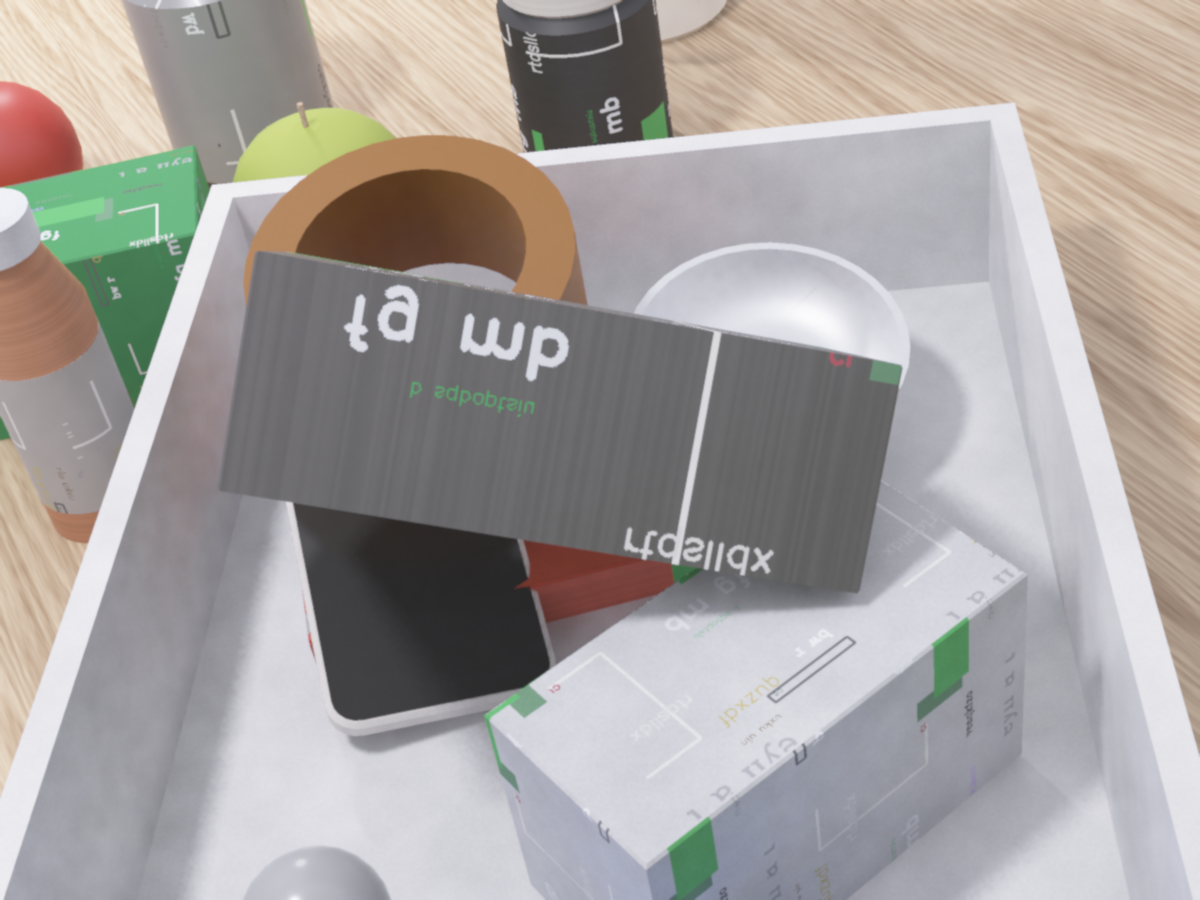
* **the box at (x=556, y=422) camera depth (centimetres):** 44.4
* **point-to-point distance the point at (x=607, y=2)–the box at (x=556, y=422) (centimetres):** 31.7
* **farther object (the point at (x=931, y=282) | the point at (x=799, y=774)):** point at (x=931, y=282)
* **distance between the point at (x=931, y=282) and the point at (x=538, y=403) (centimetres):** 28.1
